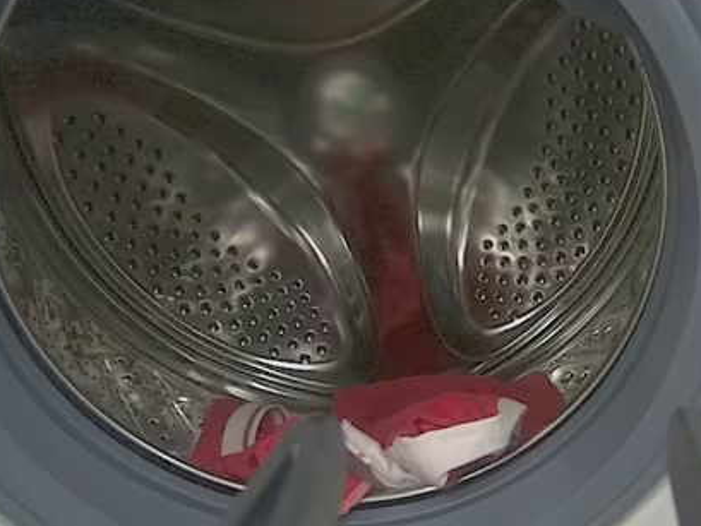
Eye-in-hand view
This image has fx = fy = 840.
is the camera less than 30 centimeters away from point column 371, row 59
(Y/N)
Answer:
N
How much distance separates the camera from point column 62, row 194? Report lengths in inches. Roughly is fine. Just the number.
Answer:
28
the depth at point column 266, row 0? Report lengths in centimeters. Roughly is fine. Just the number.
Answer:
64
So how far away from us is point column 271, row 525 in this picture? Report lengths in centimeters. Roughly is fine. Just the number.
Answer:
9
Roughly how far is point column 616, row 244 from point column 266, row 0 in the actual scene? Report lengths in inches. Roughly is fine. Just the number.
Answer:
13
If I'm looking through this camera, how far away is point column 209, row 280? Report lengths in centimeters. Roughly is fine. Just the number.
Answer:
73
